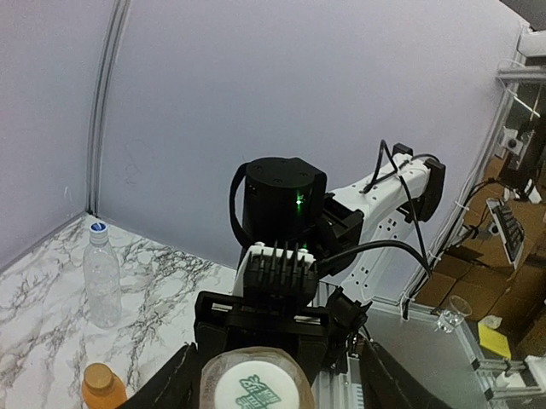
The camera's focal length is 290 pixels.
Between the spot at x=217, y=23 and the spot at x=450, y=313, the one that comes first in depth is the spot at x=217, y=23.
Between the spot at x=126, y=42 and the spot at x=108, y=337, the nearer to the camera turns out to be the spot at x=108, y=337.
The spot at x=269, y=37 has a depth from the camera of 22.8 inches.
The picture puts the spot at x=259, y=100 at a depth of 25.1 inches.
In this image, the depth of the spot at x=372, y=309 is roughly 29.5 inches.
